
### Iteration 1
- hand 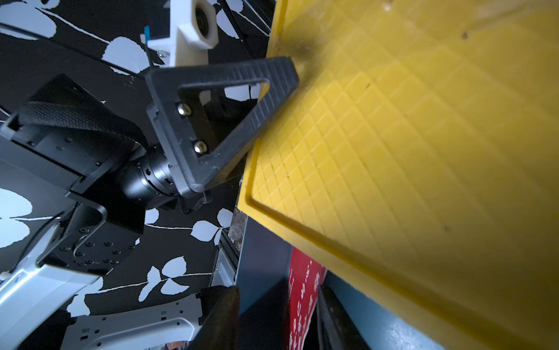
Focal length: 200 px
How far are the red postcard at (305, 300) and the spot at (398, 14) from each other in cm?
17.2 cm
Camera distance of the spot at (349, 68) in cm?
Depth: 9.1 cm.
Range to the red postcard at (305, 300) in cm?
Somewhere near 15.8 cm.

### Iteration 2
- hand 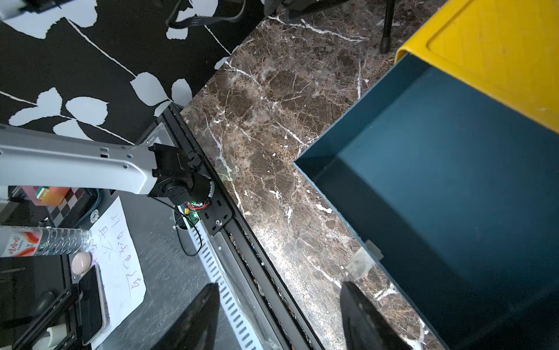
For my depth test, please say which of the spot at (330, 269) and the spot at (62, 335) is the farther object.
My answer is the spot at (62, 335).
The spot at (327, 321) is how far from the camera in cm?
About 31.5 cm from the camera.
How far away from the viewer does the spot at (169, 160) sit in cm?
34.5 cm.
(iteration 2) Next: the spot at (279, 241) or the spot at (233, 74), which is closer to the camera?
The spot at (279, 241), by the look of it.

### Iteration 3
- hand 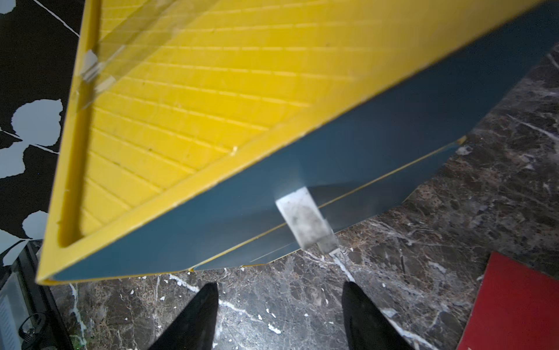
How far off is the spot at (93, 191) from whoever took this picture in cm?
Maybe 8.6 cm.
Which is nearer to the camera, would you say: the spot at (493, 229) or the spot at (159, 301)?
Pretty sure it's the spot at (493, 229).
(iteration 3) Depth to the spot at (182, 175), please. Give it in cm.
The spot at (182, 175) sits about 7.0 cm away.
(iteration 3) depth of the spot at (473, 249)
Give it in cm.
The spot at (473, 249) sits about 20.4 cm away.
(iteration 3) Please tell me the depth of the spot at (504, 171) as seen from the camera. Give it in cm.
21.5 cm.
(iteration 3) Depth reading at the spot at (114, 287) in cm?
The camera is 34.6 cm from the spot at (114, 287).
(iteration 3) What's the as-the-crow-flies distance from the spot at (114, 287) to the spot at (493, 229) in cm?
~54.8 cm
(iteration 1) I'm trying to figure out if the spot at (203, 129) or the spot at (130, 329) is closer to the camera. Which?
The spot at (203, 129), it seems.
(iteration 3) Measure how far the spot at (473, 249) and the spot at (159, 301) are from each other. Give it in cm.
Looks like 41.6 cm.
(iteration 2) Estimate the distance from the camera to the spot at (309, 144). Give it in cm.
Roughly 39.8 cm from the viewpoint.
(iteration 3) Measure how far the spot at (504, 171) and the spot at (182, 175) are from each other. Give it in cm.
Estimated: 32.0 cm.
